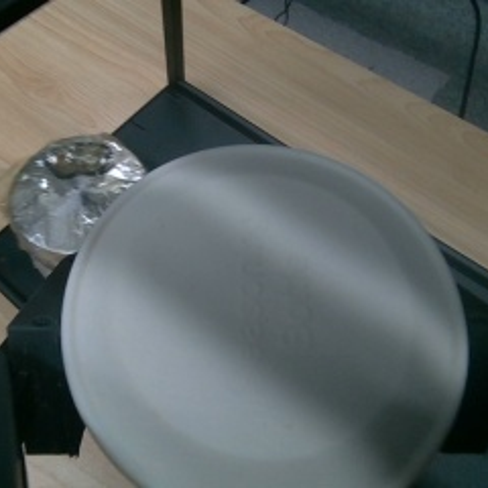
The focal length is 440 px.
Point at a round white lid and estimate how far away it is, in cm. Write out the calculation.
Location: (261, 314)
Edge pixels: (62, 316), (464, 316)
Size in the image = 464 - 62 = 402 px
Actual size ≈ 6.4 cm
Depth = focal length * actual size / size in the image = 440 * 6.4 / 402 = 7.0 cm
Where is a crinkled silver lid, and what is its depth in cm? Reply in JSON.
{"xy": [70, 190], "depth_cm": 17.9}
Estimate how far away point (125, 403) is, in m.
0.065
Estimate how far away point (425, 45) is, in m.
1.499
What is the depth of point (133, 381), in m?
0.066
